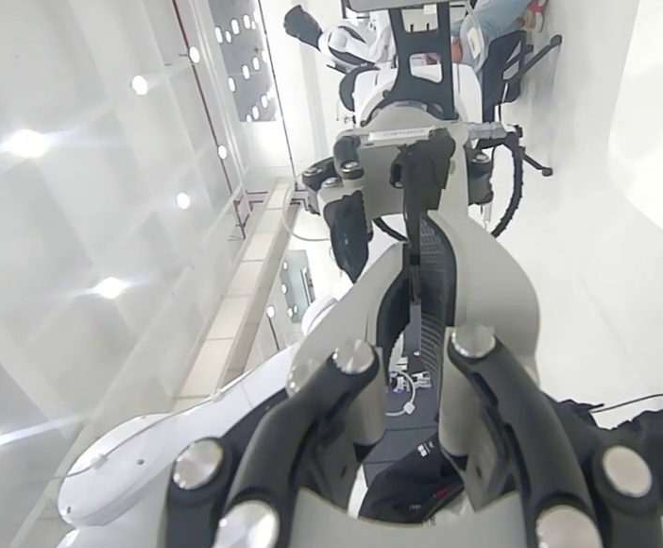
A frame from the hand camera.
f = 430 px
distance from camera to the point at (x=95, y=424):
5.00 m
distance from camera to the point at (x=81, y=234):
4.92 m
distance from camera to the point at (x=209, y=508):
0.07 m
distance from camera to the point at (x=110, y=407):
5.12 m
